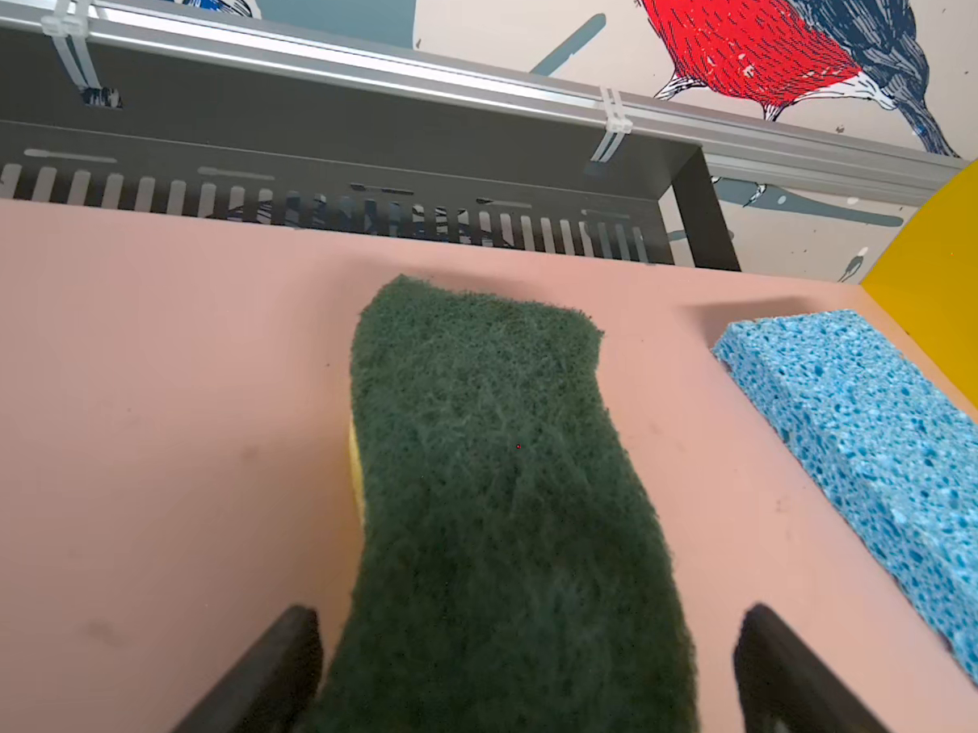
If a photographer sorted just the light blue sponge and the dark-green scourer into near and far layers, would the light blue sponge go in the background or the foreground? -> the background
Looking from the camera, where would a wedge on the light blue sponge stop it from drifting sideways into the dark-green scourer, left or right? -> left
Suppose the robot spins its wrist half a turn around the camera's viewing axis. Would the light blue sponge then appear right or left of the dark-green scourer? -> left
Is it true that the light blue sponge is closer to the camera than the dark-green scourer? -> no
